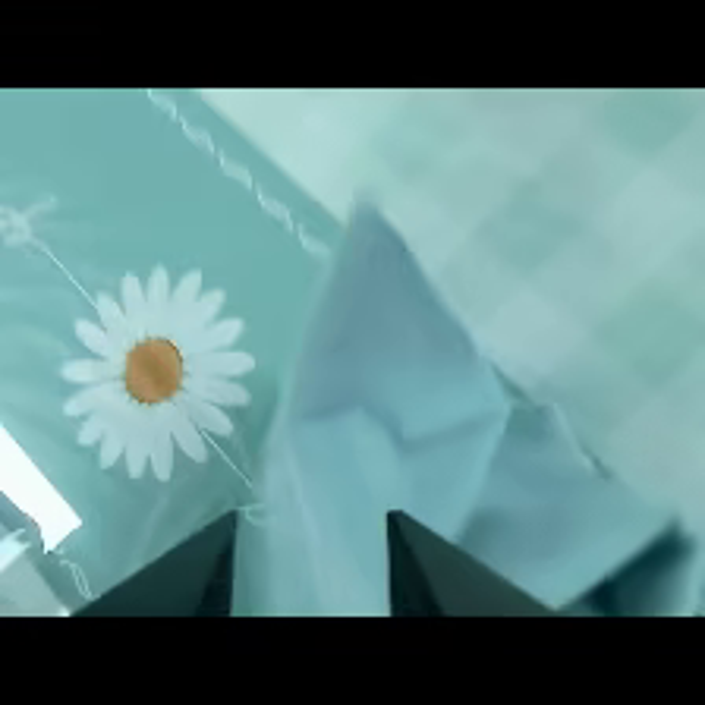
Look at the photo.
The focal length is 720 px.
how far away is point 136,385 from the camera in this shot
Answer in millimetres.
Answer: Approx. 418 mm.
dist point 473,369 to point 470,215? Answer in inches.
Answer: Approx. 3 in.
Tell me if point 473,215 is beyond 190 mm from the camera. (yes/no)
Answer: Yes.
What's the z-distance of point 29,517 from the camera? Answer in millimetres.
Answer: Approx. 433 mm.
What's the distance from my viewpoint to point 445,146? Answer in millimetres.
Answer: Approx. 369 mm.
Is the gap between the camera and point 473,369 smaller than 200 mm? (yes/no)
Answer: No.
